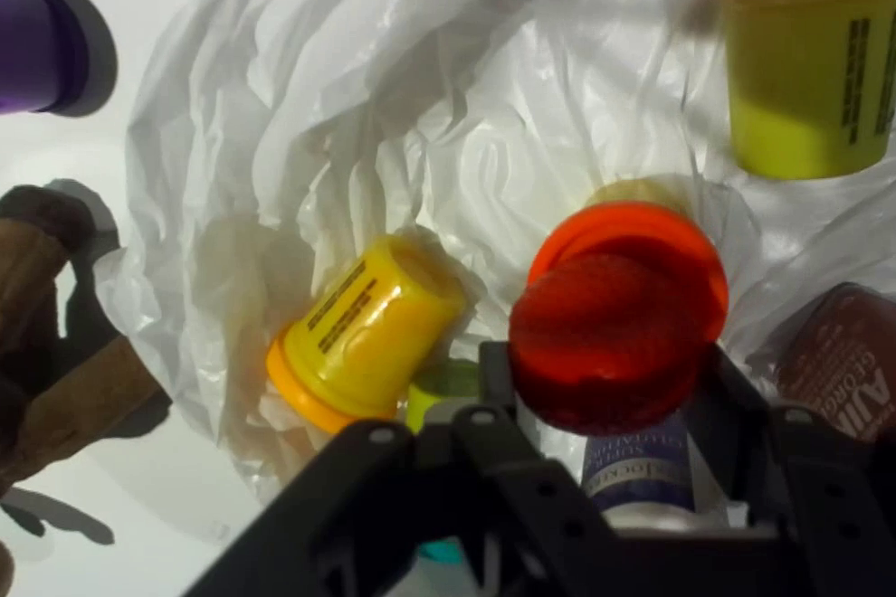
width (the red ball near (x=607, y=339)) (millimeters):
43
the red ball near (x=607, y=339) camera depth (millimeters):
143
